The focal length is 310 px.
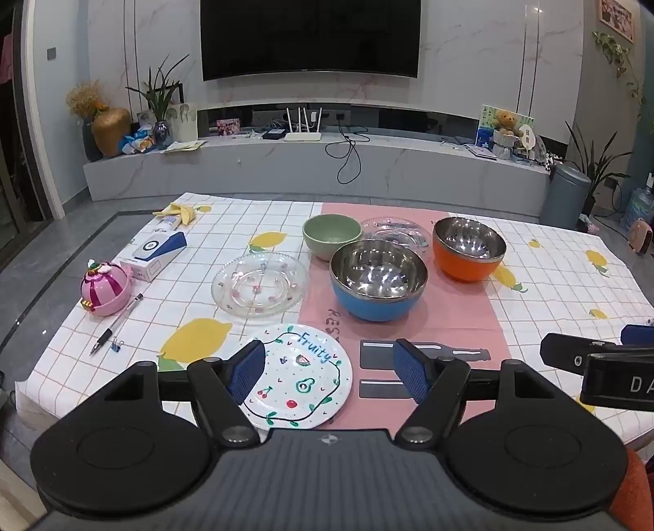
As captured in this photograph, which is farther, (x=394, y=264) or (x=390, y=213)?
(x=390, y=213)

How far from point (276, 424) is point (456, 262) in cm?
32.6

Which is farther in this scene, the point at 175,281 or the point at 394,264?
the point at 175,281

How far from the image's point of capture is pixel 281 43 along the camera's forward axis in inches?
49.11

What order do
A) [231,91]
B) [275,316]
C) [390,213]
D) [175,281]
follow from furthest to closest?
[231,91] → [390,213] → [175,281] → [275,316]

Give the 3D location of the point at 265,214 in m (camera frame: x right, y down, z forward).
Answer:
(-0.131, -0.125, 0.629)

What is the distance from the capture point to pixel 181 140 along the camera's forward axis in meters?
1.61

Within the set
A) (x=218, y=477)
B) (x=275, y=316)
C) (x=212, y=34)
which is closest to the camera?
(x=218, y=477)

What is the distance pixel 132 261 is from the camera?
44.5 cm

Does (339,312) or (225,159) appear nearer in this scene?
(339,312)

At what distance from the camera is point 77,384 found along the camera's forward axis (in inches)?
11.28

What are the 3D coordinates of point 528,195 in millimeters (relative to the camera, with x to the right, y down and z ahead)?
(1178, -458, 1470)

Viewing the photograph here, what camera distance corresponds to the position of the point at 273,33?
120.8 cm

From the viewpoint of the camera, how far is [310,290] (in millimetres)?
446

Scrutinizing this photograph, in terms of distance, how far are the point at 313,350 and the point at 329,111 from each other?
1.56 metres

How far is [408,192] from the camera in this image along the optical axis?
1572 mm

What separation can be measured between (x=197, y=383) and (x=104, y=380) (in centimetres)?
34.9

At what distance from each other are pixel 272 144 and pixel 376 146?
1.748 feet

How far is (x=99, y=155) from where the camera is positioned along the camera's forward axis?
1.57 metres

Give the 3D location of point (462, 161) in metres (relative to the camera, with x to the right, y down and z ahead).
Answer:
(0.712, -0.592, 1.429)

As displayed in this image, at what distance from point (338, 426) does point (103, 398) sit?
261mm

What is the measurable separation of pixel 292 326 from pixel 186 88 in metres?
1.83

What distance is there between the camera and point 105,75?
1.35 meters
